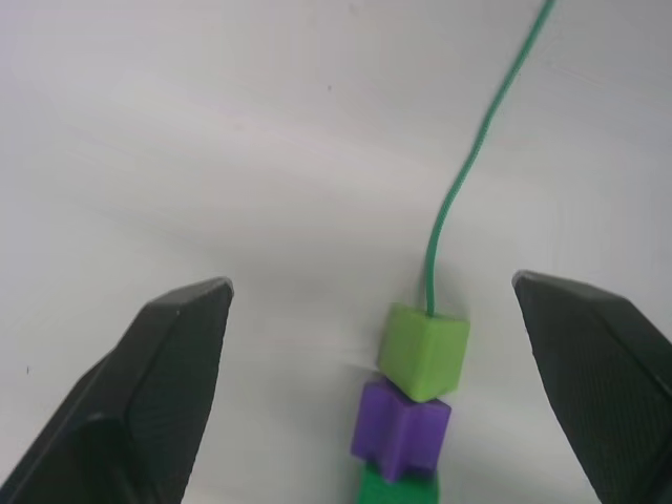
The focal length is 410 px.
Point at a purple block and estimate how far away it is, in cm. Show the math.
Pixel: (400, 433)
Opposite edges: (357, 422), (441, 444)
Apparent size = √((441 - 357)² + (444 - 422)²) = 87 px
True size ≈ 3.1 cm
Distance = focal length × true size / apparent size = 410 × 3.1 / 87 = 14.6 cm
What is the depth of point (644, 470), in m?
0.061
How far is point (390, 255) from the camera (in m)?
0.164
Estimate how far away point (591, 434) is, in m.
0.072
